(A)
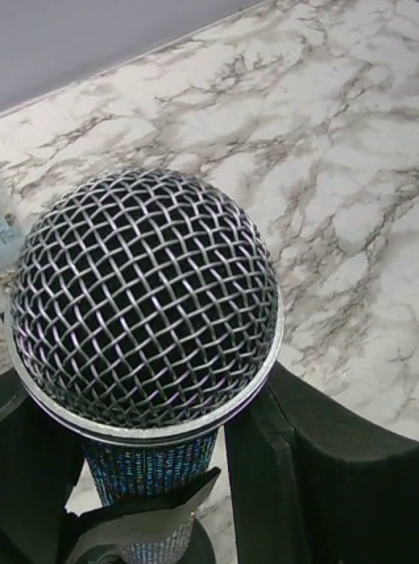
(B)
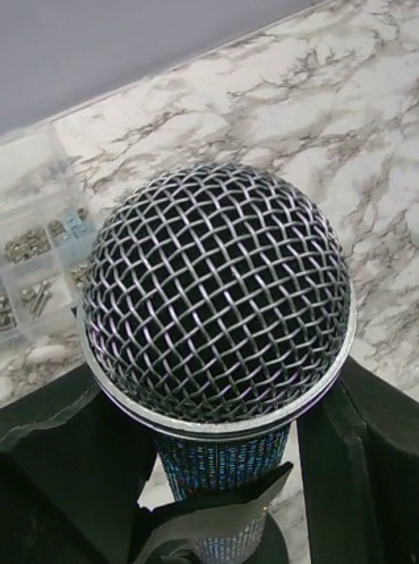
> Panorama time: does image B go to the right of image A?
no
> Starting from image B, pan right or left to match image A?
right
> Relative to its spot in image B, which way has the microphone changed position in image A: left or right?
left
